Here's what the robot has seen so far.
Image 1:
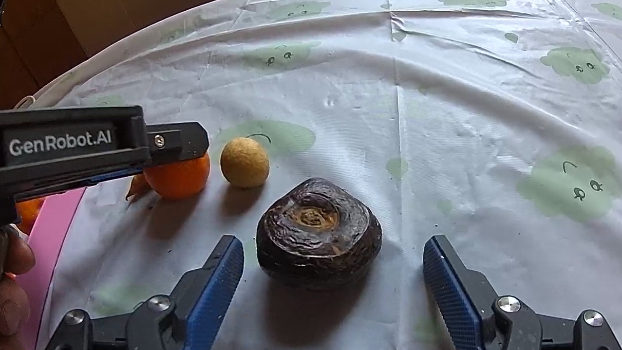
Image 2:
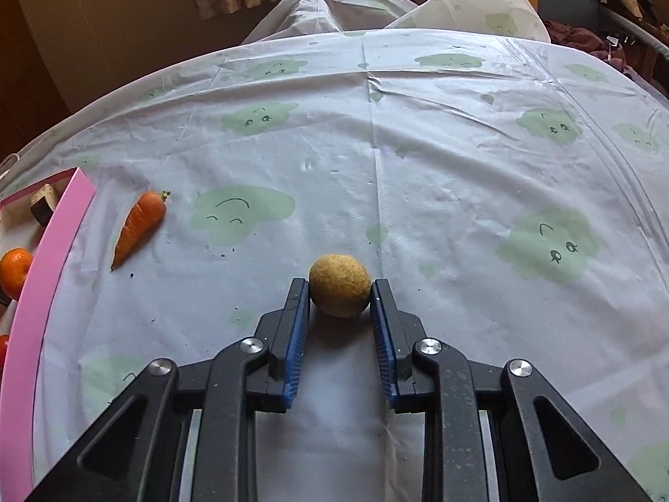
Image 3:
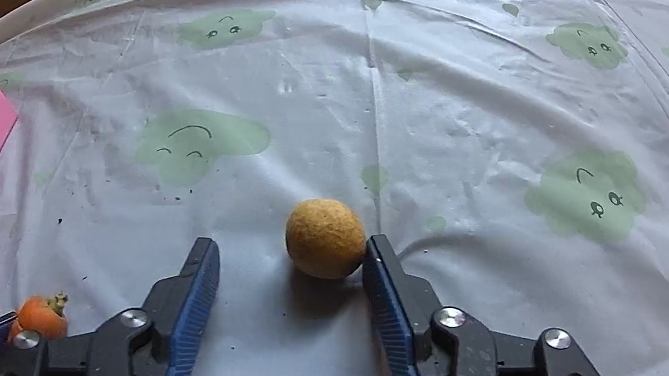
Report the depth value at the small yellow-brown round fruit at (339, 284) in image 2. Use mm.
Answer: 110
